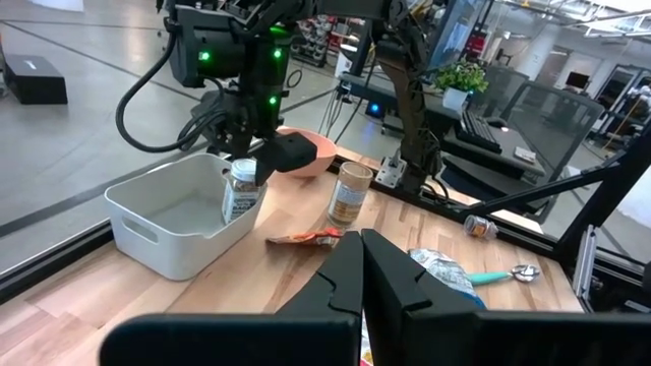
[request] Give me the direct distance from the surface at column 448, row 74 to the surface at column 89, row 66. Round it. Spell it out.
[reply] Three hundred eighty-eight centimetres
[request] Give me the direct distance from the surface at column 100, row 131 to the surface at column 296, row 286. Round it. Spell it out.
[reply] Two hundred sixty-one centimetres
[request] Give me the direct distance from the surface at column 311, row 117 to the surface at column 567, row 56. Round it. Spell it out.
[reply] Three hundred forty centimetres
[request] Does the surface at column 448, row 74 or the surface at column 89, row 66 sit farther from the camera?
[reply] The surface at column 89, row 66
